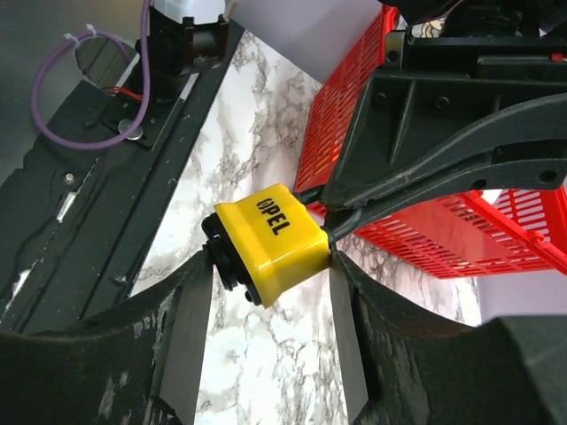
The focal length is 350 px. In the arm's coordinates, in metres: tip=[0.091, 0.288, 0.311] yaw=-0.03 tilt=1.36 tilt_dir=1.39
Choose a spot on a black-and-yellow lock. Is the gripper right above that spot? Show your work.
Black-and-yellow lock: at (267, 243)
Spot straight below the gripper: (271, 260)
Gap right in the image ≈ -0.011 m
Gap up in the image ≈ 0.001 m
Image right, in the arm's axes = (cos(yaw), sin(yaw)) = (cos(-0.03), sin(-0.03)) = (1.000, -0.030)
Image up, in the arm's axes = (-sin(yaw), cos(yaw)) = (0.030, 1.000)
Move = gap right × image right + gap up × image up = -0.011 × (1.000, -0.030) + 0.001 × (0.030, 1.000) = (-0.011, 0.001) m
New position = tip + move = (0.091, 0.288) + (-0.011, 0.001) = (0.080, 0.289) m
Distance to move = √((-0.011)² + 0.001²) = 0.011 m
Lined up (within 0.02 m)? 0.011 < 0.02, so yes
